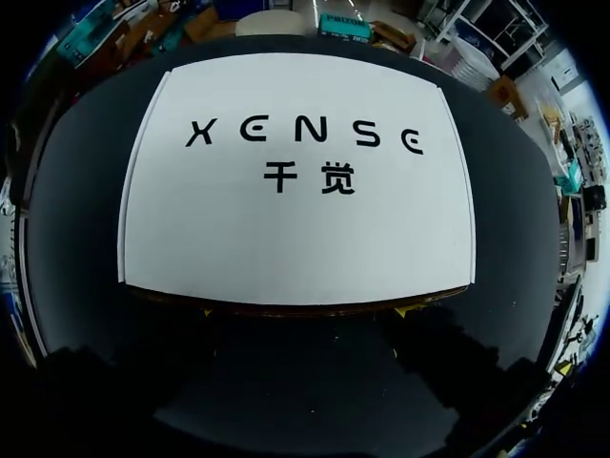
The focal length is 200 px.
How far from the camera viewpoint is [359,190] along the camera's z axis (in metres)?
0.07

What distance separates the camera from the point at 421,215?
0.252 feet

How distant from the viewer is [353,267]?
0.07 m

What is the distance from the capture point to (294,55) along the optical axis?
81mm

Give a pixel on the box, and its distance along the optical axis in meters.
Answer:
(295, 172), 0.073 meters

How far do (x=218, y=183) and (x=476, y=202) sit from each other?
0.645 feet

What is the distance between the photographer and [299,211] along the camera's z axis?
0.07m

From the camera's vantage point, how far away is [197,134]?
72 millimetres

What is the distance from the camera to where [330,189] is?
74 millimetres

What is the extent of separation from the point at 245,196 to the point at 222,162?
17 mm

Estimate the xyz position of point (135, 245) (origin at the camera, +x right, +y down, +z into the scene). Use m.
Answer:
(-0.072, 0.009, 0.062)

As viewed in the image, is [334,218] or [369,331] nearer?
[334,218]

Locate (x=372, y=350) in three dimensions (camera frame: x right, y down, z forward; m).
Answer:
(0.045, 0.087, 0.113)

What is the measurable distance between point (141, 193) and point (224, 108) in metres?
0.05

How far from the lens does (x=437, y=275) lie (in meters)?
0.07

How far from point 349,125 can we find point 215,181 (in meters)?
0.06

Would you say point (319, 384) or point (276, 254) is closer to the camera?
point (276, 254)
